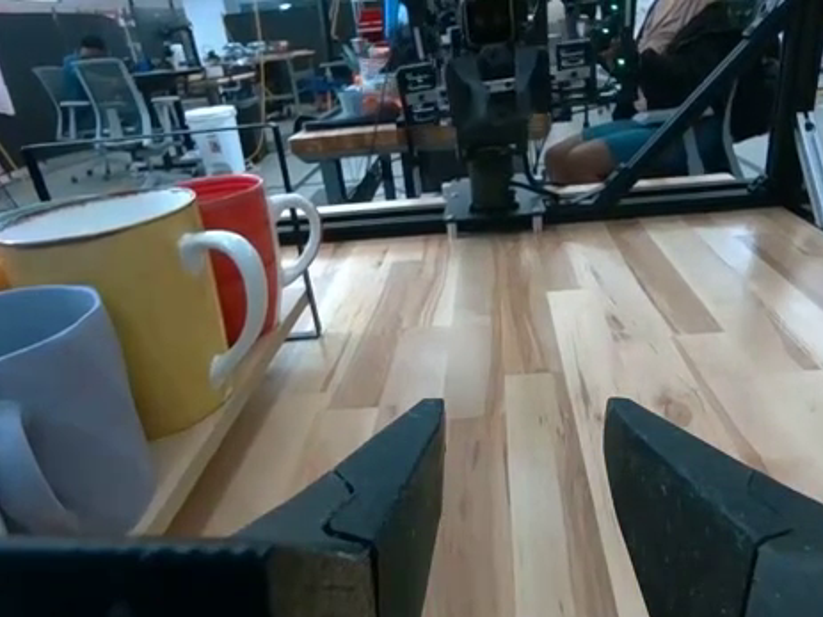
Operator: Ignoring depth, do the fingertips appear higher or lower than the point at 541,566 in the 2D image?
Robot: In the 2D image, the fingertips appear higher than the point at 541,566.
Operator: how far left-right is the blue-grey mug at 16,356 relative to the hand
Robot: Just about 0.171 m to the left.
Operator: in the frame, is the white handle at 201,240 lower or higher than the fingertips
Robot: The white handle at 201,240 is higher in the frame.
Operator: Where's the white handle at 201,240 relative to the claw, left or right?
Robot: Left.
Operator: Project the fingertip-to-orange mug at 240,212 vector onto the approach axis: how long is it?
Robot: Around 0.275 m forward.
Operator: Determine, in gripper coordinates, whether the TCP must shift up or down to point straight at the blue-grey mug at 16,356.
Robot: Move the gripper down.
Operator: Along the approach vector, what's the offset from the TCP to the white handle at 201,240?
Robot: Around 0.185 m forward.
